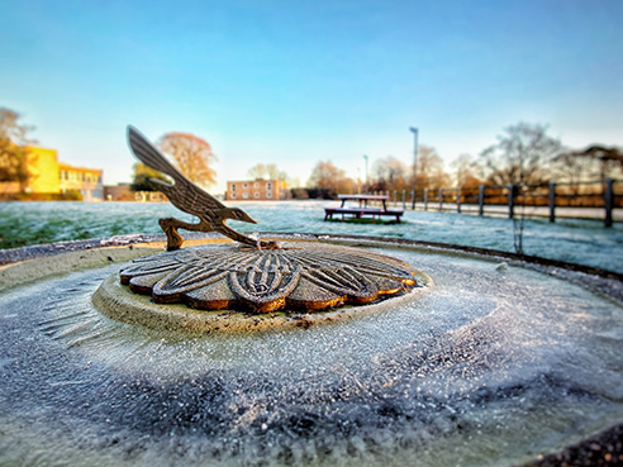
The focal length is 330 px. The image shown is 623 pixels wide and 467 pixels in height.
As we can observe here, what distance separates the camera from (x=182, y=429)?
48.7 inches

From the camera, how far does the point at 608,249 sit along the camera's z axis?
639cm

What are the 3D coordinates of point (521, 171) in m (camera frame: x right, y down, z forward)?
(15.32, -4.63, 25.16)

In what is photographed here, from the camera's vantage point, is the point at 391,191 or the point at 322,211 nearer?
the point at 322,211

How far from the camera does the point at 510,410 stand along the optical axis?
1409 millimetres

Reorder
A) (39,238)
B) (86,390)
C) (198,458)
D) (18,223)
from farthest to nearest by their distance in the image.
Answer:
(18,223)
(39,238)
(86,390)
(198,458)

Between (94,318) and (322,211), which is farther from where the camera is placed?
(322,211)

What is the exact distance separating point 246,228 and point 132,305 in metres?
9.16

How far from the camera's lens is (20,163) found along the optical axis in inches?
396

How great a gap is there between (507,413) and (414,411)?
0.36 m

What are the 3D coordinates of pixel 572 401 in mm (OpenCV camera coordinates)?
(1064, 687, 1464)

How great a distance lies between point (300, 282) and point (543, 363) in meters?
1.47

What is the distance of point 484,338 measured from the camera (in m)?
2.11

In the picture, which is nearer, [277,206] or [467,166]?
[277,206]

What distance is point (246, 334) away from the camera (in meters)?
2.03

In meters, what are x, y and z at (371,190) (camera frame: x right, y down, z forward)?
(5.84, -4.33, 32.91)

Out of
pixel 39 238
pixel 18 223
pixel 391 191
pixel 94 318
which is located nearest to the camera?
pixel 94 318

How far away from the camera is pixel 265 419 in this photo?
51.9 inches

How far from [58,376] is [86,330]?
583 millimetres

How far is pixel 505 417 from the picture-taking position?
1368mm

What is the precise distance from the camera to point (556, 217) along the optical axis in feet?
35.5

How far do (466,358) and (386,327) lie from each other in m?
0.49

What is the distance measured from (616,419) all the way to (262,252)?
2.60 metres
